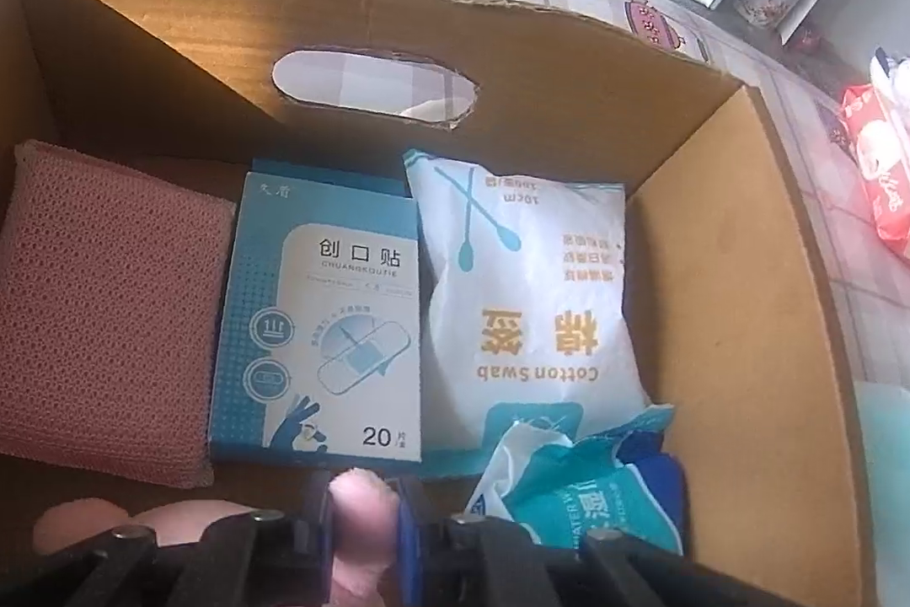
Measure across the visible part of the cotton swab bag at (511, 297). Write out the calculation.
Real size ≈ 7.4 cm
Edges: (429, 303), (623, 291)
Apparent size = sqrt((623 - 429)^2 + (303 - 291)^2) = 194 px
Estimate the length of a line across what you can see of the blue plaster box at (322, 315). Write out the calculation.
Real size ≈ 7.1 cm
Edges: (223, 309), (421, 322)
Apparent size = sqrt((421 - 223)^2 + (322 - 309)^2) = 198 px
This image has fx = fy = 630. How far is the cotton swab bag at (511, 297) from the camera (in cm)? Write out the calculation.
Depth = focal length * real size / apparent size = 630 * 7.4 / 194 = 24.0 cm
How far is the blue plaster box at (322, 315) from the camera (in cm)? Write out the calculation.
Depth = focal length * real size / apparent size = 630 * 7.1 / 198 = 22.6 cm
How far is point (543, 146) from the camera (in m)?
0.249
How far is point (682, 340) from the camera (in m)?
0.231
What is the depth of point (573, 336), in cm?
22.4
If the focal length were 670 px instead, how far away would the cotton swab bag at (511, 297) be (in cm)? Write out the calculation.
Depth = focal length * real size / apparent size = 670 * 7.4 / 194 = 25.6 cm
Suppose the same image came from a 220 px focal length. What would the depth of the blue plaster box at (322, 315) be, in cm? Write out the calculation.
Depth = focal length * real size / apparent size = 220 * 7.1 / 198 = 7.9 cm
